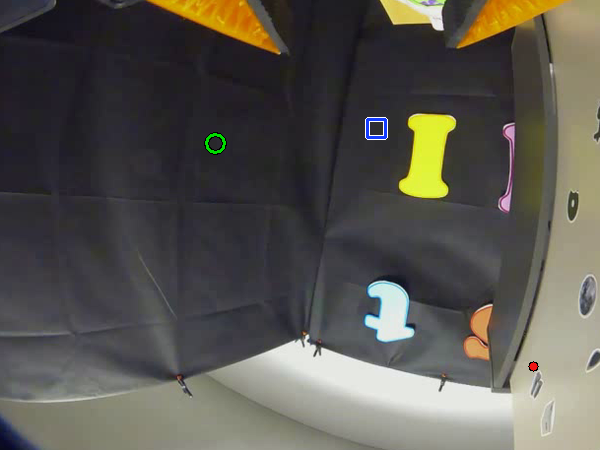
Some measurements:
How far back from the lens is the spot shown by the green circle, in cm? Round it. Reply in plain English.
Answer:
That's 72 cm.
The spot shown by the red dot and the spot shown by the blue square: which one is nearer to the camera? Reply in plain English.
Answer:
The spot shown by the red dot is closer.
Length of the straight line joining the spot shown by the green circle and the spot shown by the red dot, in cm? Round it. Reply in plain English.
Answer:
I'd say 78 cm.
